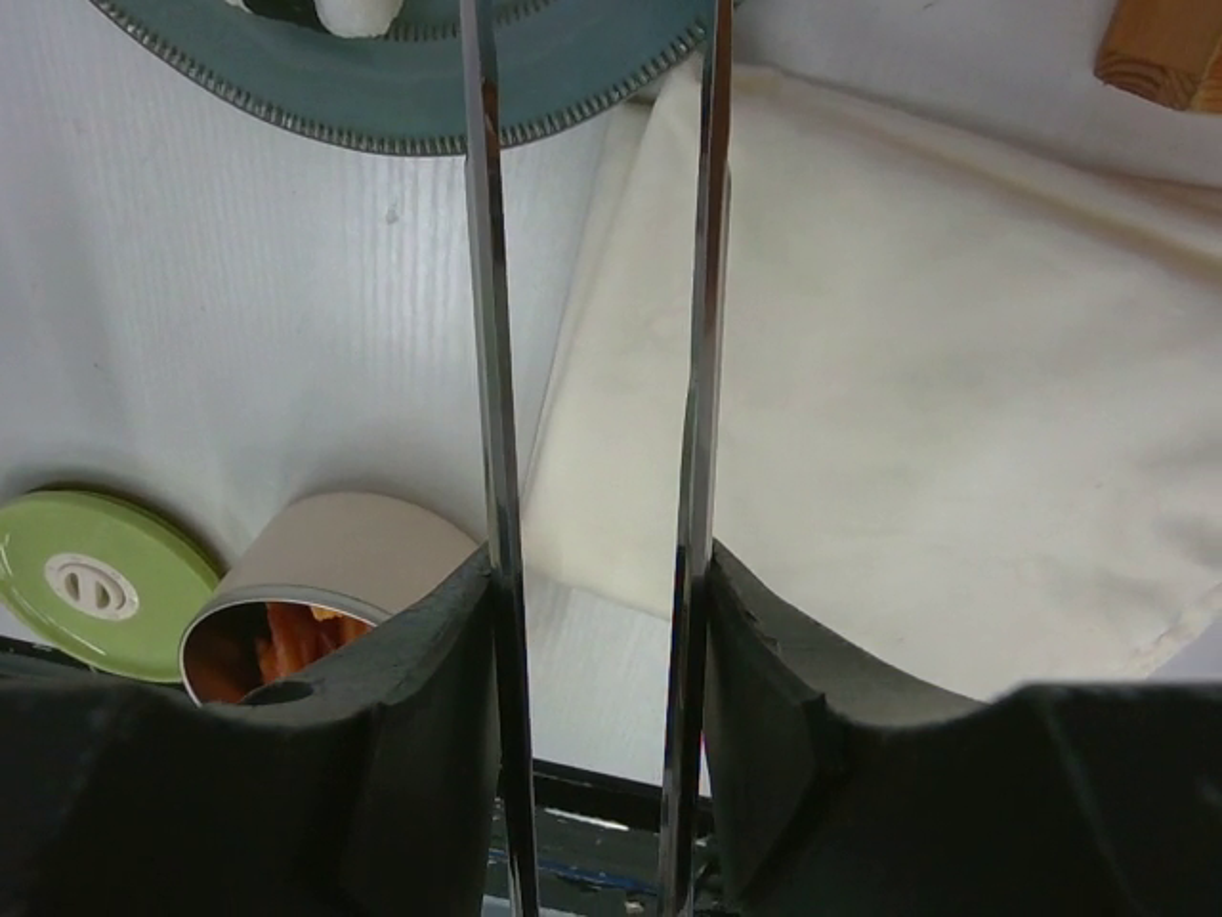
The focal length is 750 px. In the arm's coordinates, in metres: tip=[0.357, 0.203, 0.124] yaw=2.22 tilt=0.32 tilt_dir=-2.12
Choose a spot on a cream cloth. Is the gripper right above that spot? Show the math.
Cream cloth: at (969, 457)
Going straight down, the gripper lands at: (641, 342)
Error right in the picture: about 0.105 m
Error up in the picture: about -0.032 m
Picture right, in the arm's axes = (cos(yaw), sin(yaw)) = (cos(2.22), sin(2.22)) = (-0.605, 0.797)
Picture up, in the arm's axes = (-sin(yaw), cos(yaw)) = (-0.797, -0.605)
Move = error right * picture right + error up * picture up = 0.105 * (-0.605, 0.797) + (-0.032) * (-0.797, -0.605) = (-0.038, 0.103) m
Goal = tip + move = (0.357, 0.203) + (-0.038, 0.103) = (0.319, 0.306) m
Distance to move = sqrt((-0.038)^2 + 0.103^2) = 0.110 m
Lined up (within 0.02 m)? 0.110 >= 0.02, so no
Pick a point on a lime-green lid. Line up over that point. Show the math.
Lime-green lid: at (100, 577)
Going straight down, the gripper lands at: (641, 342)
Error right in the picture: about -0.243 m
Error up in the picture: about -0.133 m
Picture right, in the arm's axes = (cos(yaw), sin(yaw)) = (cos(2.22), sin(2.22)) = (-0.605, 0.797)
Picture up, in the arm's axes = (-sin(yaw), cos(yaw)) = (-0.797, -0.605)
Move = error right * picture right + error up * picture up = -0.243 * (-0.605, 0.797) + (-0.133) * (-0.797, -0.605) = (0.253, -0.113) m
Goal = tip + move = (0.357, 0.203) + (0.253, -0.113) = (0.610, 0.090) m
Distance to move = sqrt(0.253^2 + (-0.113)^2) = 0.277 m
Lined up to begin with (within 0.02 m)? 0.277 >= 0.02, so no
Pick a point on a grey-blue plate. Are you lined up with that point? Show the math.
Grey-blue plate: at (569, 56)
Going straight down, the gripper lands at: (641, 342)
Error right in the picture: about -0.019 m
Error up in the picture: about 0.079 m
Picture right, in the arm's axes = (cos(yaw), sin(yaw)) = (cos(2.22), sin(2.22)) = (-0.605, 0.797)
Picture up, in the arm's axes = (-sin(yaw), cos(yaw)) = (-0.797, -0.605)
Move = error right * picture right + error up * picture up = -0.019 * (-0.605, 0.797) + 0.079 * (-0.797, -0.605) = (-0.051, -0.063) m
Goal = tip + move = (0.357, 0.203) + (-0.051, -0.063) = (0.306, 0.140) m
Distance to move = sqrt((-0.051)^2 + (-0.063)^2) = 0.081 m
Lined up (within 0.02 m)? 0.081 >= 0.02, so no
